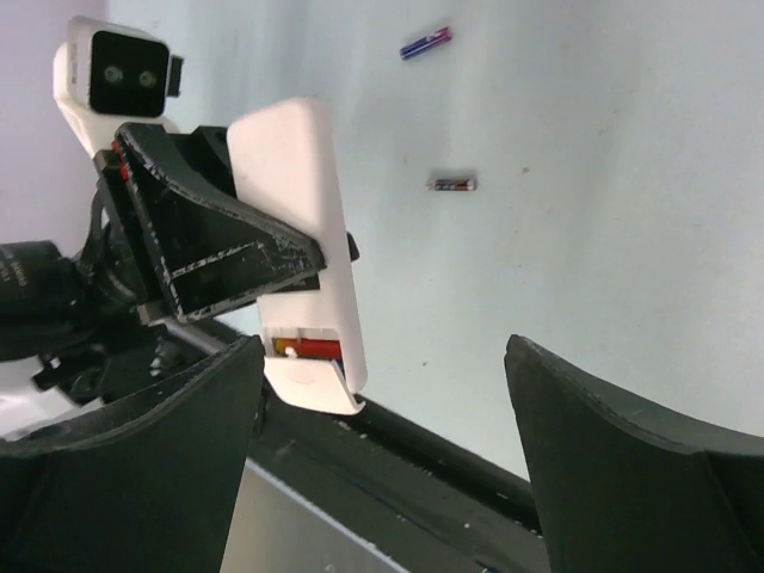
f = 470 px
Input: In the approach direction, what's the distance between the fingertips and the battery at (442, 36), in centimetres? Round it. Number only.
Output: 30
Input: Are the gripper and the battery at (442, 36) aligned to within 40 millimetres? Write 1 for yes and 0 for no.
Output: 0
